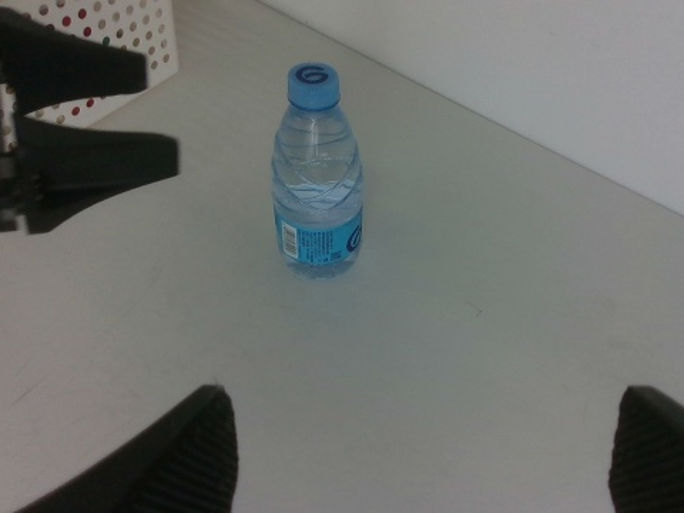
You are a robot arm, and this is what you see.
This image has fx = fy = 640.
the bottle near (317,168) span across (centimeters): 6.0
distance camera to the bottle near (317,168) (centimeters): 41.9
